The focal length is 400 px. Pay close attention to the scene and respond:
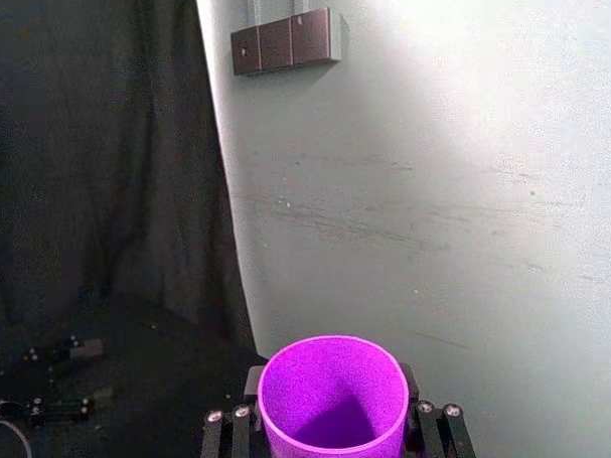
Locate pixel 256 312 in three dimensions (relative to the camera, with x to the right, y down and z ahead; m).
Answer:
(-0.136, 0.231, 1.093)

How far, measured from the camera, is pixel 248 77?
0.905m

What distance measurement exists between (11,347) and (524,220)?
0.902 m

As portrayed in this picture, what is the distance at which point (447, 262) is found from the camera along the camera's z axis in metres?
0.711

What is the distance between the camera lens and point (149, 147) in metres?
0.907

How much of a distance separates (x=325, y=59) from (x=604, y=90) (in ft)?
1.451

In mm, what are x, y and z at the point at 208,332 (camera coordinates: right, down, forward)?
(-174, 187, 709)

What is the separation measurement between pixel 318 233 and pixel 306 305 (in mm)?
196

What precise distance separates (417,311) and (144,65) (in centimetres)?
77.9

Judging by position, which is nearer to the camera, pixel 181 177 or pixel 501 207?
pixel 501 207

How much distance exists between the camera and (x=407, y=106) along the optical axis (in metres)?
0.692

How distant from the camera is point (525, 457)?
70.7 cm

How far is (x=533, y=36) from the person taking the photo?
21.95 inches

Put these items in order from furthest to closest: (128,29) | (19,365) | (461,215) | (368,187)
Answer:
(128,29) → (368,187) → (461,215) → (19,365)

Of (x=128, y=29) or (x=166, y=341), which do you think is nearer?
(x=166, y=341)

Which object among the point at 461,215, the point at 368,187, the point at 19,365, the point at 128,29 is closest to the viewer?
the point at 19,365

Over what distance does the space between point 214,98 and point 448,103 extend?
57.4 centimetres

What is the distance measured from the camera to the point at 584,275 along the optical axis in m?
0.583

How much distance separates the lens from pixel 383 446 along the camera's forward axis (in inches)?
4.66

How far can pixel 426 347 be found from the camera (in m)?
0.780

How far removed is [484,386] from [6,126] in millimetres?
1002

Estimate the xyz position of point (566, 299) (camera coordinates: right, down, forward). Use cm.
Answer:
(40.0, 10.8, 60.5)

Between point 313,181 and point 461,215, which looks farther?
point 313,181
